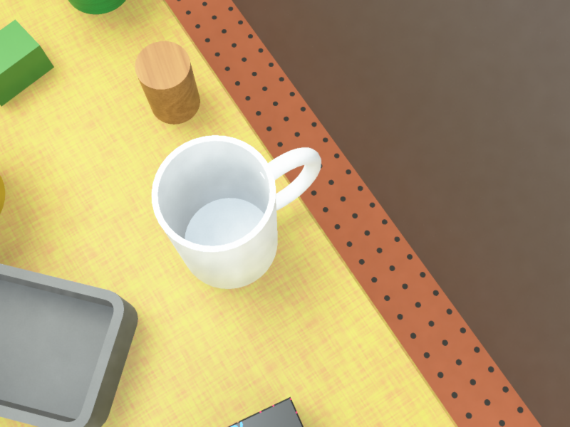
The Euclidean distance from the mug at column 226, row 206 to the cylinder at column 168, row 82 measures 4 inches.
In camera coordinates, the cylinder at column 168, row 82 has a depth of 16 inches.
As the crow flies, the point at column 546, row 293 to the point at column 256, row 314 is 20 inches.
